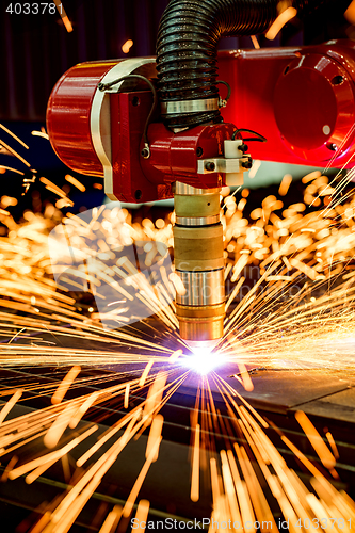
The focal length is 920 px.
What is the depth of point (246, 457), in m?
0.96
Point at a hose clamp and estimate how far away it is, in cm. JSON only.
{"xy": [189, 107], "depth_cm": 99.6}
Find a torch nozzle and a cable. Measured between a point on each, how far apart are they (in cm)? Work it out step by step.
Torch nozzle: at (199, 265), depth ≈ 102.6 cm
Cable: at (151, 109), depth ≈ 102.8 cm
Difference in the image plane ≈ 18.2 cm
Depth difference = 102.8 - 102.6 = 0.2 cm
Straight-line distance = √(difference in the image plane² + depth difference²) = √(18.2² + 0.2²) = 18.2 cm
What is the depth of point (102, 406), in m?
1.05
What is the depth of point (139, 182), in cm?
105.3
